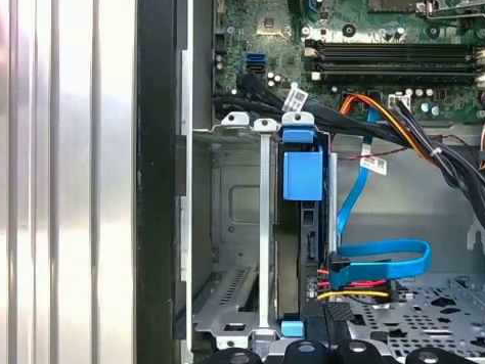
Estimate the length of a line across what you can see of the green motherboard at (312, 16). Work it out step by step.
Physical span: about 23.8 cm
Edge pixels: (216, 15), (484, 19)
Apparent span = sqrt((484 - 216)^2 + (19 - 15)^2) = 268 px
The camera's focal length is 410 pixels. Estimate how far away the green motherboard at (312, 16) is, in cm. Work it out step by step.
Distance = focal length * physical span / apparent span = 410 * 23.8 / 268 = 36.4 cm
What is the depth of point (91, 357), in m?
0.383
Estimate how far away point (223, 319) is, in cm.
24.2
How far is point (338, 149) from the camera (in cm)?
32.4
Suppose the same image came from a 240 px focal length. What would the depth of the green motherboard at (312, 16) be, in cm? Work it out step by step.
Distance = focal length * physical span / apparent span = 240 * 23.8 / 268 = 21.3 cm
